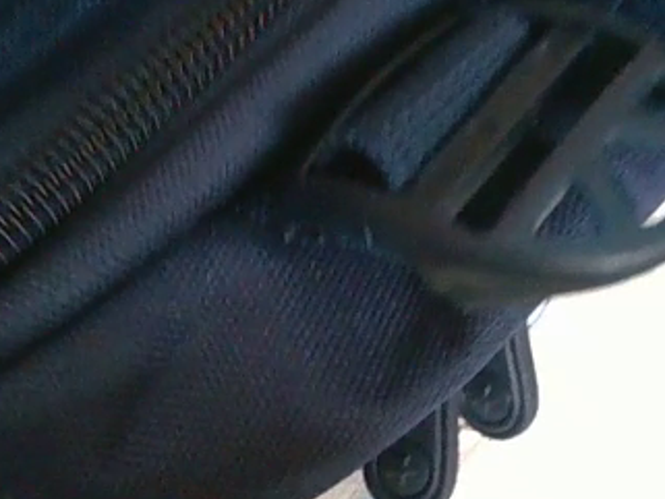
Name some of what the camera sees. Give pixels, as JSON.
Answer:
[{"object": "zip", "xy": [44, 158]}, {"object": "round buckle", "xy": [541, 150]}]

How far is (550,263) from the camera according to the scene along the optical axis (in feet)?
0.239

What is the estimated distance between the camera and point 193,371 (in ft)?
0.270

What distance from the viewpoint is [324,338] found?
8.4 centimetres

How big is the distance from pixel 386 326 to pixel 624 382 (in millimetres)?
70

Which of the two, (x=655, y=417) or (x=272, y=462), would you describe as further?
(x=655, y=417)

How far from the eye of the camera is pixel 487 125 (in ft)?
0.262

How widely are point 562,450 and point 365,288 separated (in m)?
0.064

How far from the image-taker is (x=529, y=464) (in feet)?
0.424

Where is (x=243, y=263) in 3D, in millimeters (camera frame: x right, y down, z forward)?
(-9, 2, 84)

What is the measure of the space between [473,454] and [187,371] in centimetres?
6.1

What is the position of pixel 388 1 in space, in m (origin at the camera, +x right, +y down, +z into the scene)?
(0.006, -0.025, 0.086)

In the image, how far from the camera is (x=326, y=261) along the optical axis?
0.084m

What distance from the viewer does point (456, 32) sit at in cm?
8.6

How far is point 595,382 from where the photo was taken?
0.136 meters
